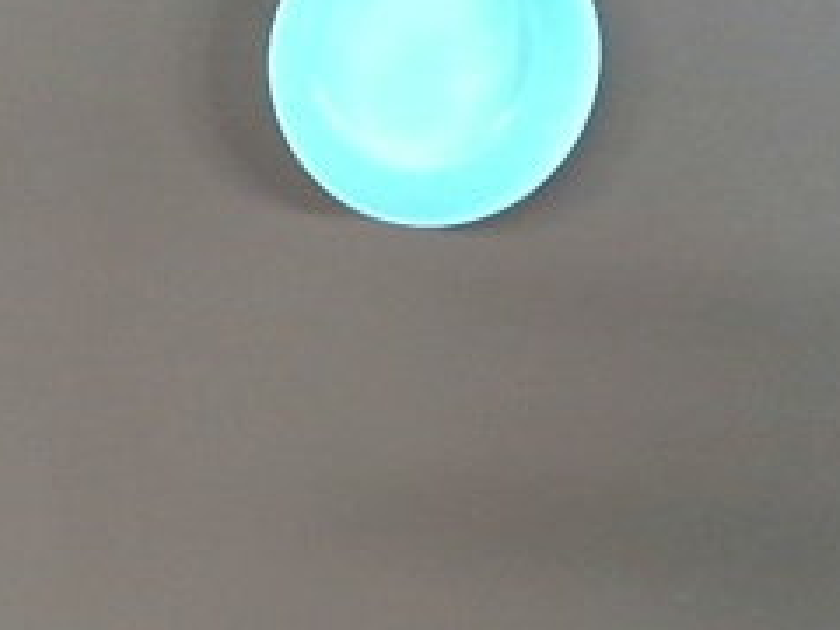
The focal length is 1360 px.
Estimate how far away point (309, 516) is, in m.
0.580
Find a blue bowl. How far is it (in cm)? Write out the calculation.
Location: (435, 57)
Endpoints: (267, 61), (603, 61)
Size in pixels = 603 - 267 = 336 px
True size ≈ 12.3 cm
Depth = focal length · true size / size in pixels = 1360 · 12.3 / 336 = 49.8 cm
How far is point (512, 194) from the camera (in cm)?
51.0
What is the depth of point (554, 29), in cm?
50.8
